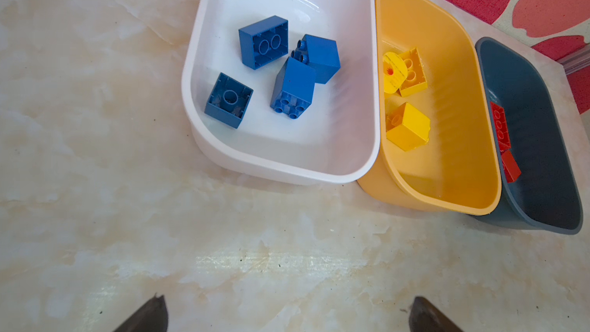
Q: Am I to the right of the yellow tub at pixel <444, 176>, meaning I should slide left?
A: no
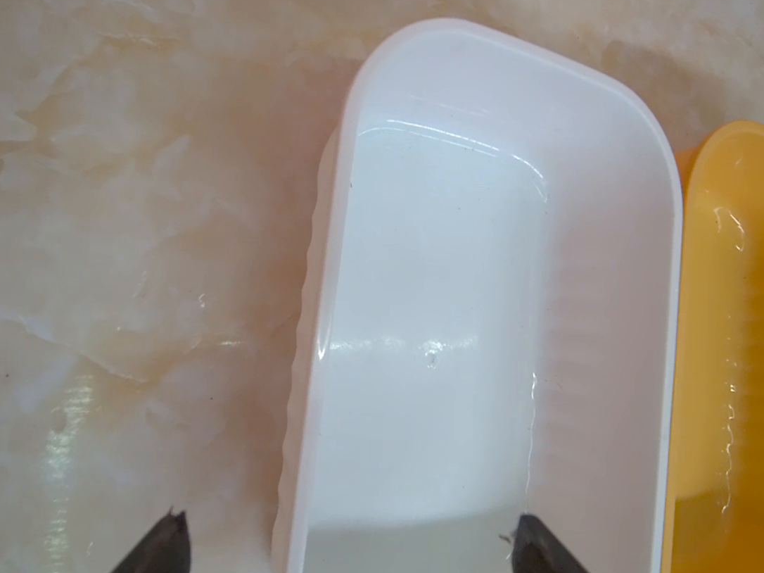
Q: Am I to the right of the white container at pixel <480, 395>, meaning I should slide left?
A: no
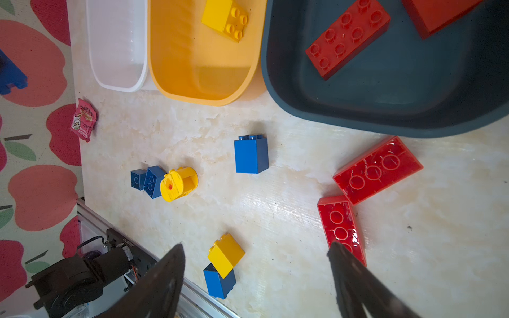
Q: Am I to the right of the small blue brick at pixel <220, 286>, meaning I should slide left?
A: yes
